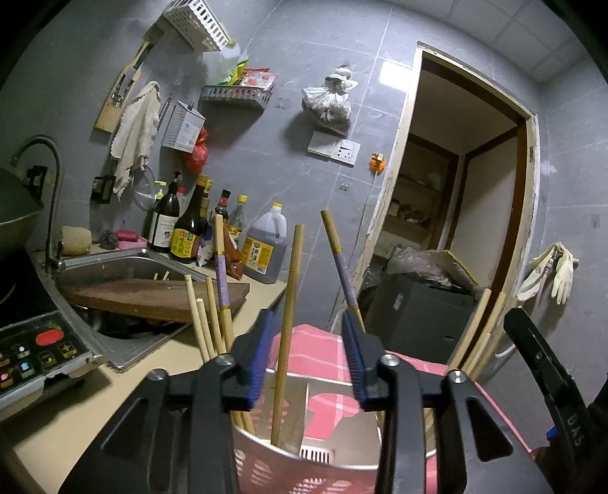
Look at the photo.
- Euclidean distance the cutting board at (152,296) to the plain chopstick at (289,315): 30.9cm
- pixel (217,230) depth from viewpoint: 15.5cm
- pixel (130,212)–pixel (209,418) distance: 78.5cm
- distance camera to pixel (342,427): 17.0cm
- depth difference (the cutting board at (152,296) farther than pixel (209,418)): 28.7cm
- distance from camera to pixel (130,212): 58.9cm
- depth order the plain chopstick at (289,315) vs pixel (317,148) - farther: pixel (317,148)
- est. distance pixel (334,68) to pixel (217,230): 93.2cm
